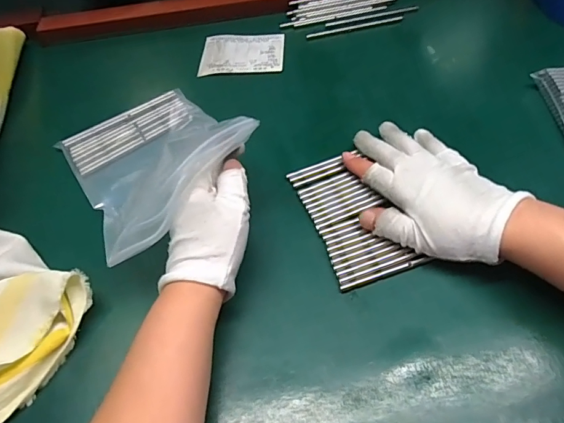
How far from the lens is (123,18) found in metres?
0.61

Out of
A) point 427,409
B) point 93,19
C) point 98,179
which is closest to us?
point 427,409

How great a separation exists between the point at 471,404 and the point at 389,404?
0.176 ft

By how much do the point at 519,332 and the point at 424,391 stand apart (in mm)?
82

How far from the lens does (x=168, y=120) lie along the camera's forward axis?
46.3cm

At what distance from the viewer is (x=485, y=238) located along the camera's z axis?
1.027ft

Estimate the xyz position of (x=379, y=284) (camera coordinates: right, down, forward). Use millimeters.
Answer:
(77, 58, 341)

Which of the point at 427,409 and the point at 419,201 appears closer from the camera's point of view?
the point at 427,409

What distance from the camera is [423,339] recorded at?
12.32 inches

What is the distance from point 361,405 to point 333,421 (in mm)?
22

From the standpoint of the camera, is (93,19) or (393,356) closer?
(393,356)

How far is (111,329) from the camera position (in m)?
0.34

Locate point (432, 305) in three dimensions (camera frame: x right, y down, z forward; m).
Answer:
(0.114, 0.070, 0.326)

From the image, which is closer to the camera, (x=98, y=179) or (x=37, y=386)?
(x=37, y=386)

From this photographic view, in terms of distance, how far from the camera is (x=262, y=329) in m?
0.32

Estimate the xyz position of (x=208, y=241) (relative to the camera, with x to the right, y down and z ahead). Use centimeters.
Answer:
(-5.3, 2.1, 30.3)

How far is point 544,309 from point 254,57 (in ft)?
1.37

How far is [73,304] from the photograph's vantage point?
1.068 ft

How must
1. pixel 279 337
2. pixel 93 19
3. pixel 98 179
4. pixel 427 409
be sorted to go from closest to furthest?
1. pixel 427 409
2. pixel 279 337
3. pixel 98 179
4. pixel 93 19

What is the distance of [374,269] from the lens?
13.69 inches

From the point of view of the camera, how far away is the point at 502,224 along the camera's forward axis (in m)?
0.31
